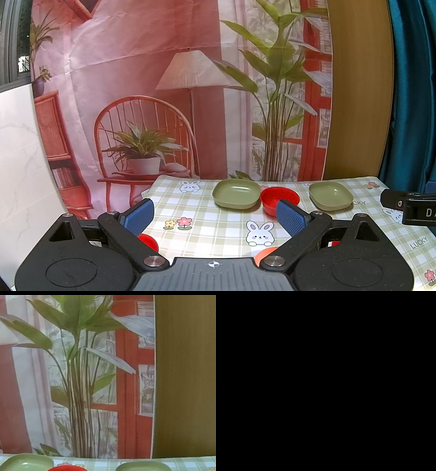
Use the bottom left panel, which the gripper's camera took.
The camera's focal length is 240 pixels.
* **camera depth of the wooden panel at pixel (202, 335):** 0.661m
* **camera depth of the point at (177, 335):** 0.669m
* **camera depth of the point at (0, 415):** 0.720m
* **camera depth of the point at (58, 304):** 0.623m
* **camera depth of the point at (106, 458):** 0.756m
